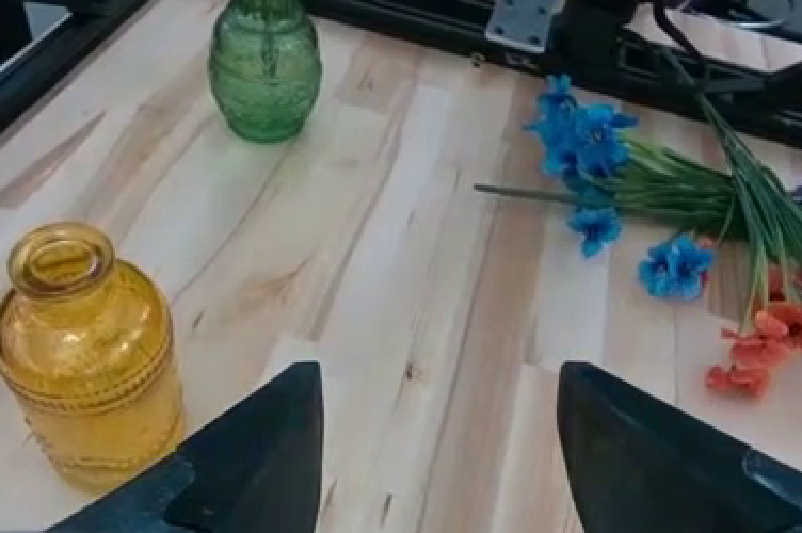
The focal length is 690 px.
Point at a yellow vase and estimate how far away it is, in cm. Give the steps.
Pixel: (84, 320)
Edge pixels: (13, 391), (167, 309)
Size in pixels = sqrt((167 - 13)^2 + (391 - 309)^2) = 174 px
Real size: about 6.1 cm
Depth = focal length * real size / size in pixels = 690 * 6.1 / 174 = 24.2 cm
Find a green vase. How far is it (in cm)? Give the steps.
Pixel: (265, 43)
Edge pixels: (214, 33), (314, 33)
Size in pixels = 314 - 214 = 100 px
Real size: about 6.6 cm
Depth = focal length * real size / size in pixels = 690 * 6.6 / 100 = 45.5 cm
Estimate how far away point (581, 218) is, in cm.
43.9
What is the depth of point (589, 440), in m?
0.093
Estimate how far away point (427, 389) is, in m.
0.367
